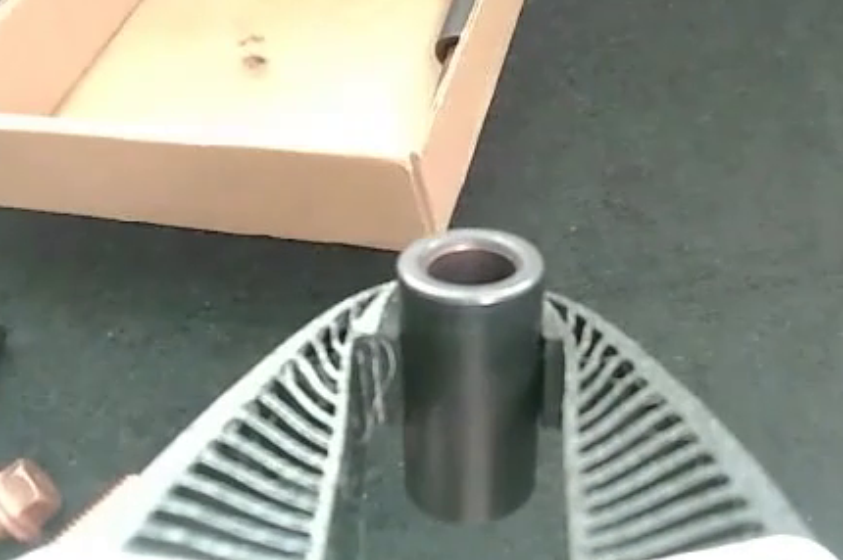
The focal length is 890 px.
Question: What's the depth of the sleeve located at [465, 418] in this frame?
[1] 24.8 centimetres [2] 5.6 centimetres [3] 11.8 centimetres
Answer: [3]

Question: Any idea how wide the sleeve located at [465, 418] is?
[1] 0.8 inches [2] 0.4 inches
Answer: [1]

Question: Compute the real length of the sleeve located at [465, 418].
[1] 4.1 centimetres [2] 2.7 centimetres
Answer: [1]

